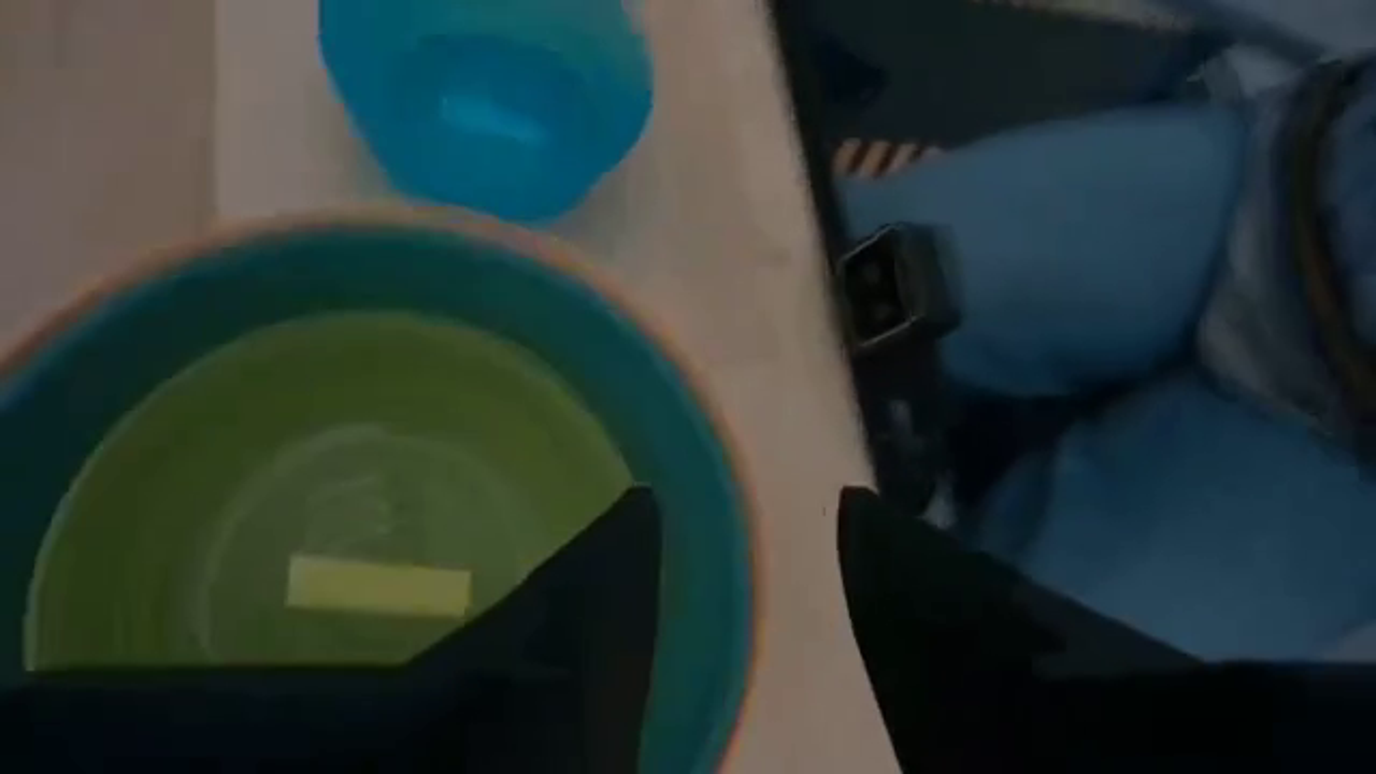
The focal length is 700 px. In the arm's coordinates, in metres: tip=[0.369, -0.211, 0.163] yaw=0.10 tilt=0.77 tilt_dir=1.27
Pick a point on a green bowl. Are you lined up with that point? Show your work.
Green bowl: at (366, 388)
Where the gripper would land if lowered straight down: (567, 589)
Gap right in the picture ~ -0.069 m
Gap up in the picture ~ 0.043 m
Picture right, in the arm's axes = (cos(yaw), sin(yaw)) = (cos(0.10), sin(0.10)) = (0.995, 0.100)
Picture up, in the arm's axes = (-sin(yaw), cos(yaw)) = (-0.100, 0.995)
Move = gap right * picture right + gap up * picture up = -0.069 * (0.995, 0.100) + 0.043 * (-0.100, 0.995) = (-0.073, 0.036) m
Target = tip + move = (0.369, -0.211) + (-0.073, 0.036) = (0.296, -0.175) m
Length of the move = sqrt((-0.073)**2 + 0.036**2) = 0.081 m
Lined up (within 0.02 m)? 0.081 >= 0.02, so no
